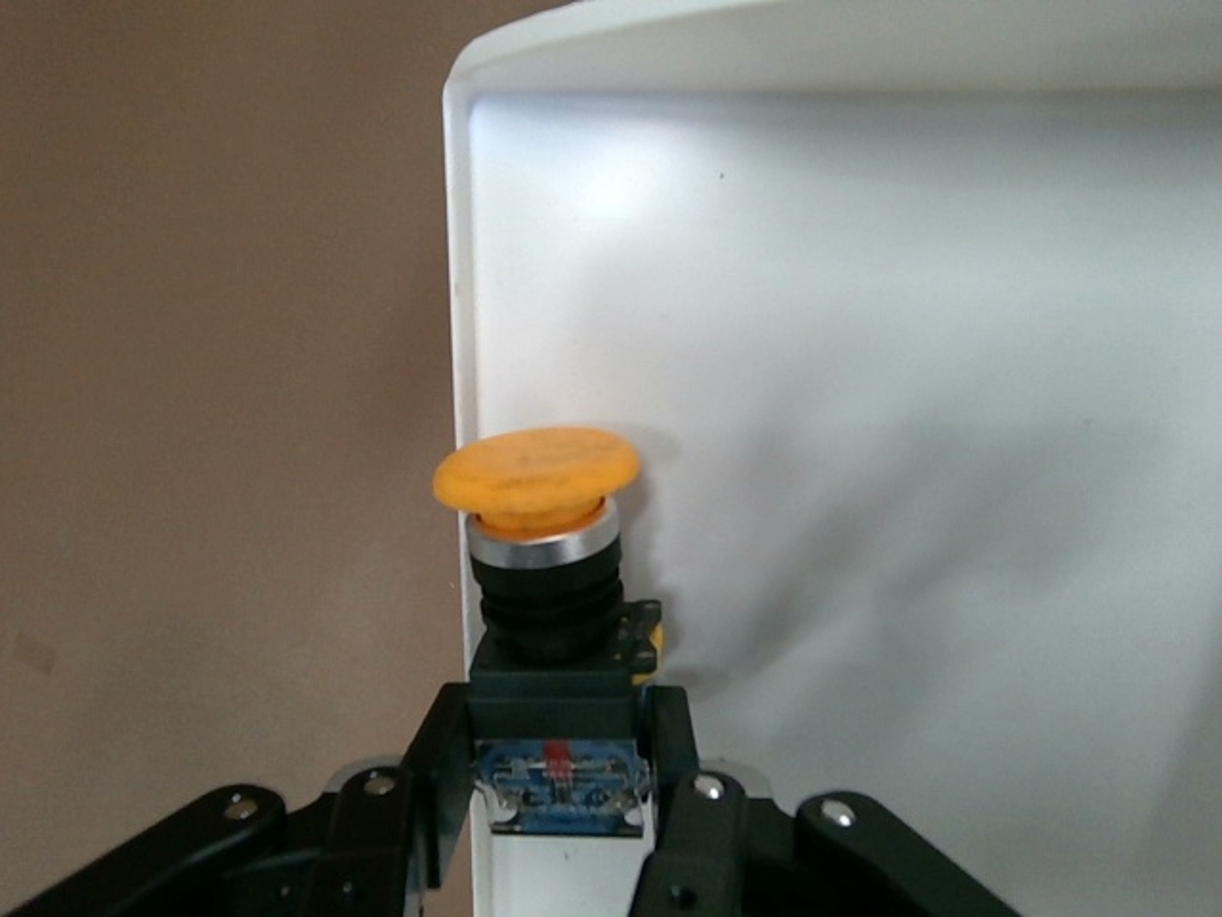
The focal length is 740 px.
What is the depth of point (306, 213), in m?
0.39
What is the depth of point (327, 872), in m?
0.09
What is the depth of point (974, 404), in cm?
15.3
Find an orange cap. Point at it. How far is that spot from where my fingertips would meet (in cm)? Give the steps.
Where the fingertips would meet: pixel (567, 730), depth ~ 16.4 cm
Orange cap: pixel (531, 482), depth ~ 13.3 cm
Forward = object depth - fingertip depth = 13.3 - 16.4 = -3.1 cm
Right of the fingertips ~ -0.4 cm
Down from the fingertips ~ -5.6 cm
Distance = sqrt(forward**2 + right**2 + down**2) = sqrt((-3.1)**2 + (-0.4)**2 + (-5.6)**2) = 6.4 cm
